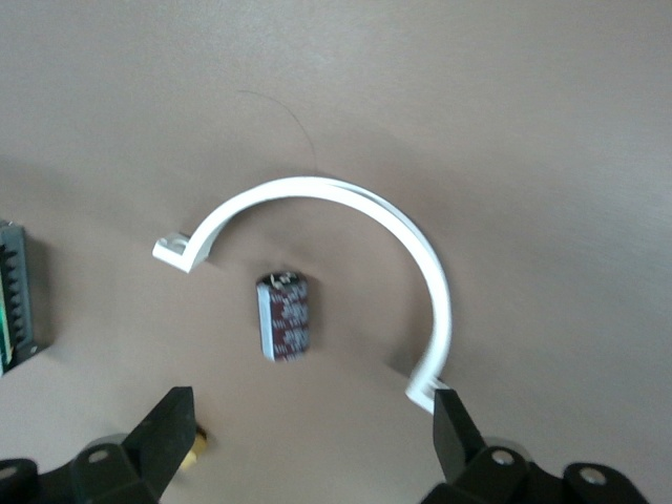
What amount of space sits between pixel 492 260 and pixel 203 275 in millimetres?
178

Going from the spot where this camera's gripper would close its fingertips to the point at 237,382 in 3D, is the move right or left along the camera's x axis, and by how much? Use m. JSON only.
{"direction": "left", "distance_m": 0.061}

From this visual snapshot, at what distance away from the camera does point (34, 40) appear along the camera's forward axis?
0.234 m

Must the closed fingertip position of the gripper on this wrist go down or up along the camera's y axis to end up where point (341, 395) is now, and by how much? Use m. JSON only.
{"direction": "down", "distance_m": 0.031}

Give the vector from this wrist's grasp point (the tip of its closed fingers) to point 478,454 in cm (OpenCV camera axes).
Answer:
(4.8, -0.9, -5.6)

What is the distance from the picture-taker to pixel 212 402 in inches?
11.72

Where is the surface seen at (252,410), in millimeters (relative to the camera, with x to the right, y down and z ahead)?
(-63, 111, 293)

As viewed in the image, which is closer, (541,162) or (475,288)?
(541,162)

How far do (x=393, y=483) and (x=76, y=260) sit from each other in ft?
0.895

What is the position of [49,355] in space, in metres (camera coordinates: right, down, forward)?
(-0.225, 0.077, 0.314)

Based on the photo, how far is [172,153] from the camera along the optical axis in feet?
0.789

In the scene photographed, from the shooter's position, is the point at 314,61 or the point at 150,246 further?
the point at 150,246

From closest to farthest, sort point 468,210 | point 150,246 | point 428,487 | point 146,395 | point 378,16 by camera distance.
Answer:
1. point 378,16
2. point 468,210
3. point 150,246
4. point 428,487
5. point 146,395

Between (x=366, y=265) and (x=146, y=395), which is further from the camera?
(x=146, y=395)

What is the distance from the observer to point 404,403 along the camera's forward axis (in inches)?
10.48

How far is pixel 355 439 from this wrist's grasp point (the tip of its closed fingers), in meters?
0.138

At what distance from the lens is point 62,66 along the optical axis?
0.236 meters

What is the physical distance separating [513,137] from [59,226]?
28.8cm

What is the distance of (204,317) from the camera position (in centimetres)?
27.5

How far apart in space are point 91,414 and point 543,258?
35.2 centimetres

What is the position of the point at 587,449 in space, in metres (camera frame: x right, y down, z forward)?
(0.155, 0.121, 0.252)

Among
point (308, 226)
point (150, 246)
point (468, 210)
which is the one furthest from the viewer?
point (150, 246)

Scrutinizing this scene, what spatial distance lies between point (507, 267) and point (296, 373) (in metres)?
0.151

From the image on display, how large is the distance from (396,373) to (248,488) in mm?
165

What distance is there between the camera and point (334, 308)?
25.3 cm

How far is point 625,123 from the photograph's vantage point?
0.630 feet

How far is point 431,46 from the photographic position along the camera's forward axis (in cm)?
19.6
